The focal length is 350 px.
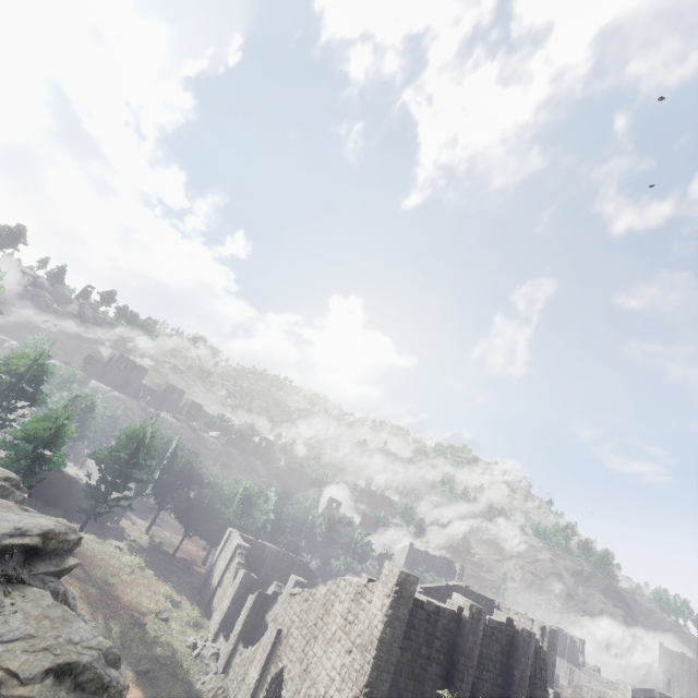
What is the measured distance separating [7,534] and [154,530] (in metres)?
54.8

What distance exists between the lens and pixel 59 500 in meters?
35.3

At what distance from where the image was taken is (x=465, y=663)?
1755 centimetres

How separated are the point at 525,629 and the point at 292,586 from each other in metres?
21.0

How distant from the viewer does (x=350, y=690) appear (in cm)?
1562

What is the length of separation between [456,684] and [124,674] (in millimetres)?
17368

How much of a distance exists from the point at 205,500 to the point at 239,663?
2495cm

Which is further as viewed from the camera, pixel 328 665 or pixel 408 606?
pixel 328 665

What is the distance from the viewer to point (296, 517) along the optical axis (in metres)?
68.6

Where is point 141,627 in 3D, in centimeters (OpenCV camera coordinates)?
(-1439, 1930, 2417)

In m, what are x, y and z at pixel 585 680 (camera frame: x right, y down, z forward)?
(48.97, 68.64, 72.38)

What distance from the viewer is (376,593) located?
1730 centimetres

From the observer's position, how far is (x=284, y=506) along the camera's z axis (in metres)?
60.1

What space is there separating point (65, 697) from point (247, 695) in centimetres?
2261

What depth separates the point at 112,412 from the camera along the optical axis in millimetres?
60031

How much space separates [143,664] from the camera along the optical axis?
865 inches

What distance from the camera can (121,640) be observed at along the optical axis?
904 inches

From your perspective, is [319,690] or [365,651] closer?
[365,651]

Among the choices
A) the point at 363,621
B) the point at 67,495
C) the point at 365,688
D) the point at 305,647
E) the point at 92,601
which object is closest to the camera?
the point at 365,688

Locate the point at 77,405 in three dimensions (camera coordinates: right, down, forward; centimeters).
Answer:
(-3880, 804, 4997)

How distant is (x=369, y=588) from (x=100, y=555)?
1055 inches

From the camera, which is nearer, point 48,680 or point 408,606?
point 48,680

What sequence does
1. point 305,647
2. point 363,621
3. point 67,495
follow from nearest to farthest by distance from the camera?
point 363,621 → point 305,647 → point 67,495
